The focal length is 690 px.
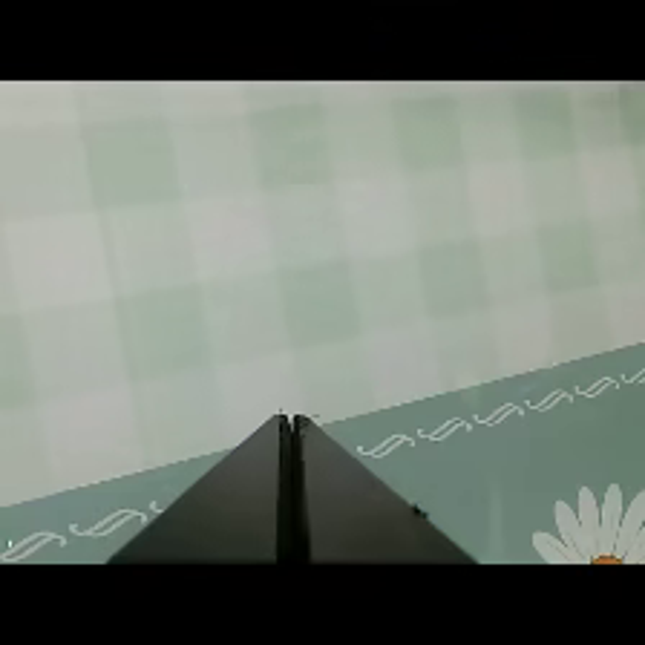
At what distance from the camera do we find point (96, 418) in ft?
1.000

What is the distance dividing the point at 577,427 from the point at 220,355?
0.214 metres

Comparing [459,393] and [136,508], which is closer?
[136,508]

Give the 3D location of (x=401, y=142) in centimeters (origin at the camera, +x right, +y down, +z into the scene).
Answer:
(5.3, -10.1, 36.4)

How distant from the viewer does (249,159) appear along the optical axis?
0.333 meters

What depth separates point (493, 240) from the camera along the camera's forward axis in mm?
382

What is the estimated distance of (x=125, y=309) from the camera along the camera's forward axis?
311 millimetres

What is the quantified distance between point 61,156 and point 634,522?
37.2cm

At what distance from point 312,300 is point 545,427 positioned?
0.157m

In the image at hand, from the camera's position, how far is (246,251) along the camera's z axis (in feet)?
1.088

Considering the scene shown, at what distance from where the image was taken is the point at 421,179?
36.8 centimetres

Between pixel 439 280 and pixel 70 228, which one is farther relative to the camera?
pixel 439 280

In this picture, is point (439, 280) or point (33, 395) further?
point (439, 280)

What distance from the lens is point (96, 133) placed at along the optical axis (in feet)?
1.009

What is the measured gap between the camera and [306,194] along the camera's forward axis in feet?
1.128

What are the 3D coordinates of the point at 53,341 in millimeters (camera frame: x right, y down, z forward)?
(-107, 3, 300)

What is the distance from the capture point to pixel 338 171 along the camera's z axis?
35.0 centimetres

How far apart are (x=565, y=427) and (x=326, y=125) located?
215 millimetres

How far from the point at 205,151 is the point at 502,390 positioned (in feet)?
0.664

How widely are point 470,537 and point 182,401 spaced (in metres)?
0.173

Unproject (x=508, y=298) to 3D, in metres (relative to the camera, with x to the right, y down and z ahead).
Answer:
(0.115, -0.020, 0.384)
